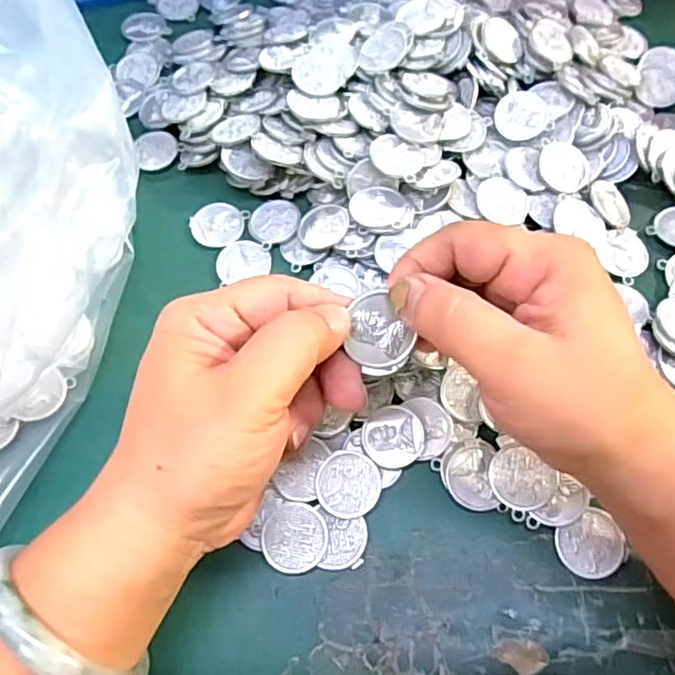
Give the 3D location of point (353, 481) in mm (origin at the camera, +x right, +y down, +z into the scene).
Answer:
(7, 66, 274)

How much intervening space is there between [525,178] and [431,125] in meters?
0.060

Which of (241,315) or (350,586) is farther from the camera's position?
(350,586)

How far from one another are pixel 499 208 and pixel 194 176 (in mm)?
178

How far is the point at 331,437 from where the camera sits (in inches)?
11.18

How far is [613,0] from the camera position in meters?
0.403

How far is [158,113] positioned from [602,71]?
27.2 cm

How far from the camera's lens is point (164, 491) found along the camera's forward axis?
18.7cm

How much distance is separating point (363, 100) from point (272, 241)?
0.095m

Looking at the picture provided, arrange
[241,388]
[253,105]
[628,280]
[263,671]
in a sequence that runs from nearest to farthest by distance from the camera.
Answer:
[241,388] → [263,671] → [628,280] → [253,105]

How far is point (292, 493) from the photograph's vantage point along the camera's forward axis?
10.77 inches

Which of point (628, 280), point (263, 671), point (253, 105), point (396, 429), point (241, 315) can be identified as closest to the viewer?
point (241, 315)

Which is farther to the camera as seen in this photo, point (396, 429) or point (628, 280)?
point (628, 280)

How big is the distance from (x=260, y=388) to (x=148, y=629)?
10.0 centimetres

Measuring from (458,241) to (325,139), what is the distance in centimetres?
15.5

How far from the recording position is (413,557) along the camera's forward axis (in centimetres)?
26.7

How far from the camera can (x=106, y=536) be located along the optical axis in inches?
7.46

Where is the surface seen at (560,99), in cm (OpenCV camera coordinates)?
(12.9, -13.7, 34.7)

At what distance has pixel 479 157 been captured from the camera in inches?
13.40

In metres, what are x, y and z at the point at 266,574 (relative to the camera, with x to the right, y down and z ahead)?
(-0.032, 0.105, 0.265)

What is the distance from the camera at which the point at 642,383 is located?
0.634 ft

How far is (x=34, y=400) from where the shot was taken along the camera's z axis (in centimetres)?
29.0

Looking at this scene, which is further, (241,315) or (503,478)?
(503,478)
